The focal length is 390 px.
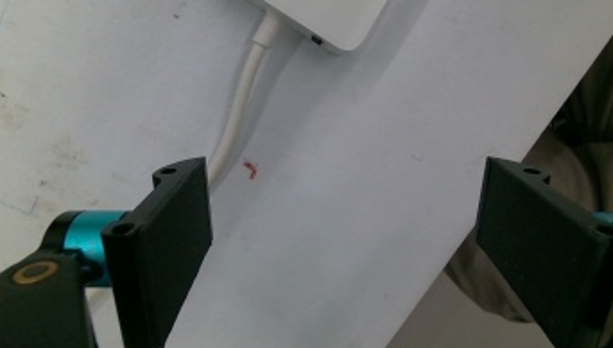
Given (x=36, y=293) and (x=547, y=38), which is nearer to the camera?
(x=36, y=293)

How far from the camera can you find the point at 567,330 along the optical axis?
74 mm

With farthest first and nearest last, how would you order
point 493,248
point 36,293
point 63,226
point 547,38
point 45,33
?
1. point 547,38
2. point 45,33
3. point 493,248
4. point 63,226
5. point 36,293

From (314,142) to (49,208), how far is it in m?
0.162

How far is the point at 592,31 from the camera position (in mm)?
228

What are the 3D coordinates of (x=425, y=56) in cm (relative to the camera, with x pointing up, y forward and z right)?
(6.8, 22.4, 6.9)

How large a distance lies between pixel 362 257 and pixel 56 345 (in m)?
0.218

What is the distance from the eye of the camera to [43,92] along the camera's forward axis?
0.701 feet

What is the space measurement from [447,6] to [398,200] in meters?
0.116

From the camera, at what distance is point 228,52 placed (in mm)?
216

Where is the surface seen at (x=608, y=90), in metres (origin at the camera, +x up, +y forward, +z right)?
(0.089, 0.408, 0.322)

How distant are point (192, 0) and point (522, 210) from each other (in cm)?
19.1

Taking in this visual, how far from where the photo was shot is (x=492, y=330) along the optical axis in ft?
3.661

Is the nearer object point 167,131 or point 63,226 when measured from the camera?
point 63,226

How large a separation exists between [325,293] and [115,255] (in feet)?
0.673

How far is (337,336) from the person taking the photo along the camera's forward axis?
0.882ft

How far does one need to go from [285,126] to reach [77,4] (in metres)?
0.126

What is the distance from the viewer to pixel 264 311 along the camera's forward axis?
10.20 inches

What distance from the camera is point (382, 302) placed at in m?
0.264

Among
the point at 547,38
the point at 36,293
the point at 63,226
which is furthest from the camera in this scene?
the point at 547,38

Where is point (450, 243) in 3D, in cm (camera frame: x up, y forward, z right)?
(-4.6, 25.6, 9.6)

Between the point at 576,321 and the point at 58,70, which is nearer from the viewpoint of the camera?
the point at 576,321

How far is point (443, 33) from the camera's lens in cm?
22.2
